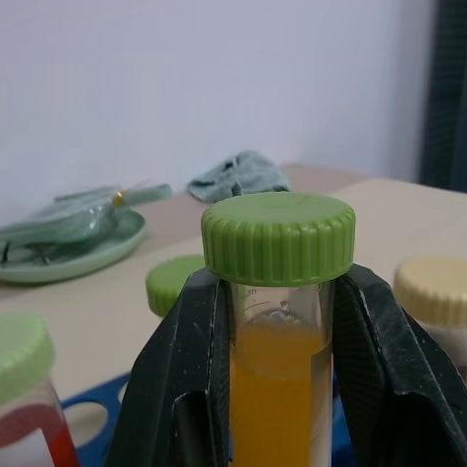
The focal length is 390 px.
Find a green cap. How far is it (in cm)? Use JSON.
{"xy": [276, 237], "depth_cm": 7.2}
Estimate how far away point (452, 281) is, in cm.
13.1
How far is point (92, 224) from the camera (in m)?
0.434
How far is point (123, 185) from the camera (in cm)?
61.9
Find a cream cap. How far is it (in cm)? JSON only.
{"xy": [445, 291], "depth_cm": 12.6}
